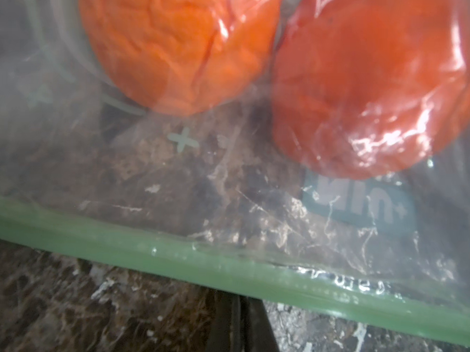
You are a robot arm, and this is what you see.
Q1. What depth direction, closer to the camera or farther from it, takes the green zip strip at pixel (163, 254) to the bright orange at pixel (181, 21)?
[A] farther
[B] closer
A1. B

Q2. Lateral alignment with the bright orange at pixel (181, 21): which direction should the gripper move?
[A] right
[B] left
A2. B

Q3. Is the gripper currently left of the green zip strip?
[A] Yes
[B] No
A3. B

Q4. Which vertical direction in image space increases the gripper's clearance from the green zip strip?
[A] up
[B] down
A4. B

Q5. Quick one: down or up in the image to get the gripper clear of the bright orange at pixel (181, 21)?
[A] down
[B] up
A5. A

